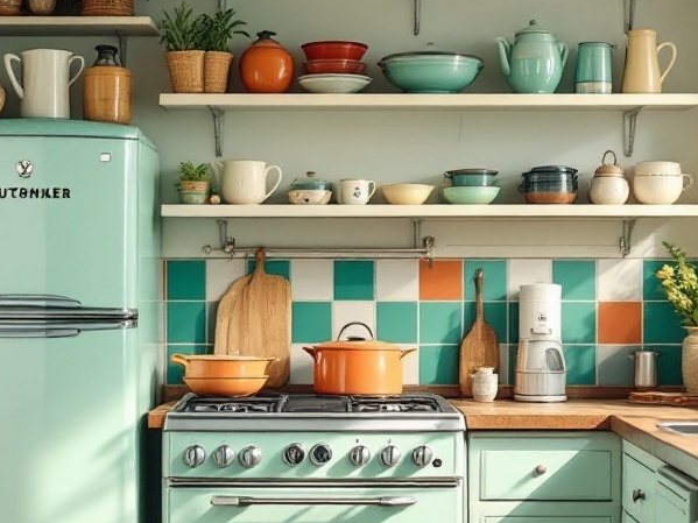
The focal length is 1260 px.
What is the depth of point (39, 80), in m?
3.498
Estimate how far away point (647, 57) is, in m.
3.703
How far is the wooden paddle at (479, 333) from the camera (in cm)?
381.1
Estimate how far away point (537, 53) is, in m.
3.645
